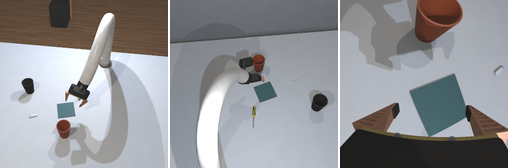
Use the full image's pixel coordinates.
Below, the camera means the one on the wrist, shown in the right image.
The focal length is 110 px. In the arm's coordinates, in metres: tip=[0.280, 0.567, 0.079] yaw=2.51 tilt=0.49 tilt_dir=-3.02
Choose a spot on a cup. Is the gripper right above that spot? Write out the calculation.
Cup: pixel (437, 13)
Going straight down, the gripper lands at: (418, 100)
Gap right in the image ≈ 0.020 m
Gap up in the image ≈ 0.161 m
Image right, in the arm's axes = (cos(yaw), sin(yaw)) = (cos(2.51), sin(2.51)) = (-0.807, 0.590)
Image up, in the arm's axes = (-sin(yaw), cos(yaw)) = (-0.590, -0.807)
Move = gap right × image right + gap up × image up = 0.020 × (-0.807, 0.590) + 0.161 × (-0.590, -0.807) = (-0.111, -0.118) m
New position = tip + move = (0.280, 0.567) + (-0.111, -0.118) = (0.169, 0.449) m
Length of the move = √((-0.111)² + (-0.118)²) = 0.162 m
Lined up (within 0.02 m)? 0.162 ≥ 0.02, so no
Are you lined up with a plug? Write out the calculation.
Plug: pixel (498, 70)
Going straight down, the gripper lands at: (418, 100)
Gap right in the image ≈ 0.203 m
Gap up in the image ≈ 0.069 m
Image right, in the arm's axes = (cos(yaw), sin(yaw)) = (cos(2.51), sin(2.51)) = (-0.807, 0.590)
Image up, in the arm's axes = (-sin(yaw), cos(yaw)) = (-0.590, -0.807)
Move = gap right × image right + gap up × image up = 0.203 × (-0.807, 0.590) + 0.069 × (-0.590, -0.807) = (-0.205, 0.064) m
New position = tip + move = (0.280, 0.567) + (-0.205, 0.064) = (0.075, 0.631) m
Length of the move = √((-0.205)² + 0.064²) = 0.215 m
Lined up (within 0.02 m)? 0.215 ≥ 0.02, so no
